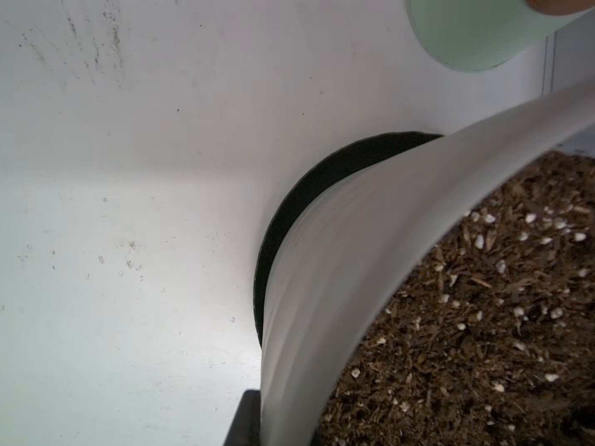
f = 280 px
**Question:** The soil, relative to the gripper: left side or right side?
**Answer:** Right.

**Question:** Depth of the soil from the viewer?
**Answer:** Roughly 0.138 metres from the viewpoint.

